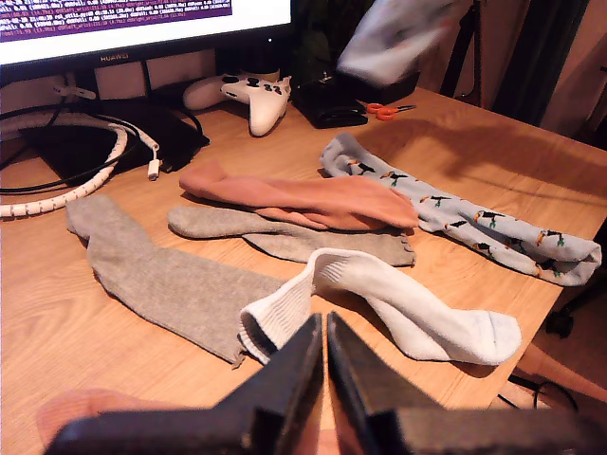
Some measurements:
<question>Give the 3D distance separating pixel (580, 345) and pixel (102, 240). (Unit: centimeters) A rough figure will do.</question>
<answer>144</answer>
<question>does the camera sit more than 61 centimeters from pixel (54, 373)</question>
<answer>No</answer>
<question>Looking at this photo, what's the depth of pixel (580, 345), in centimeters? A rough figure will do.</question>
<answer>133</answer>
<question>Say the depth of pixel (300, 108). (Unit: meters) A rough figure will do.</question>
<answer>0.68</answer>
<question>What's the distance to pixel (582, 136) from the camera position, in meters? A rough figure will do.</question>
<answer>1.89</answer>
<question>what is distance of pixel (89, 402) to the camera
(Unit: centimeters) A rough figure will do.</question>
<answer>24</answer>
